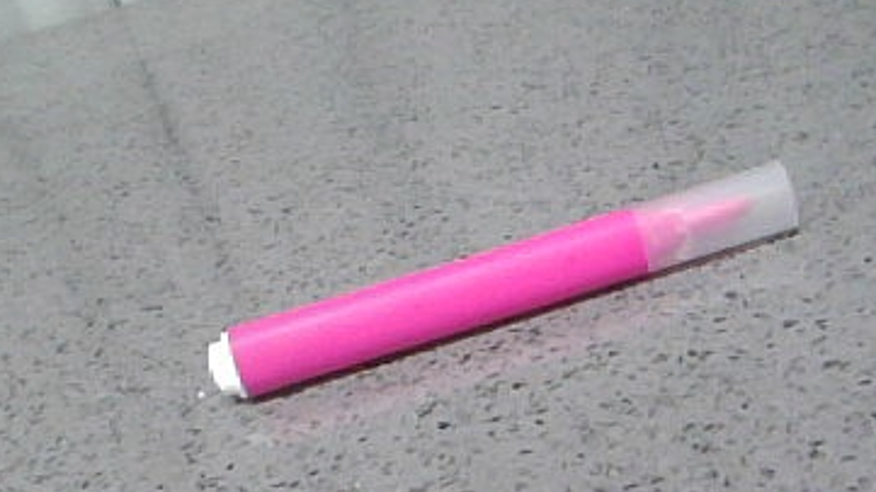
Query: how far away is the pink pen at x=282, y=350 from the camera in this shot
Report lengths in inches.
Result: Approximately 10.1 inches.
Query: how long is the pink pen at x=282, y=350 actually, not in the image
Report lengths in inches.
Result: close to 5.2 inches
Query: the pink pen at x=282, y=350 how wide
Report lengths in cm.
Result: Close to 1.6 centimetres.
